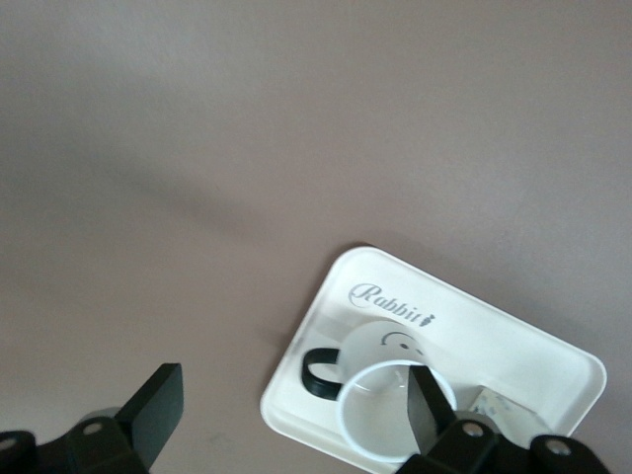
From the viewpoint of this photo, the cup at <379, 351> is 31.5 centimetres away.
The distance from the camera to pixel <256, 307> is 37.9 centimetres.
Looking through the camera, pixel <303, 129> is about 34.1 centimetres away.
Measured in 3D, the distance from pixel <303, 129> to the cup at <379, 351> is 20.2 centimetres.
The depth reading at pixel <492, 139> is 34.3 centimetres.
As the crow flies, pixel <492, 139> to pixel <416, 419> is 28.5 centimetres.
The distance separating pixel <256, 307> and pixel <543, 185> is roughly 29.5 centimetres.
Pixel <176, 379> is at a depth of 14.5 centimetres.
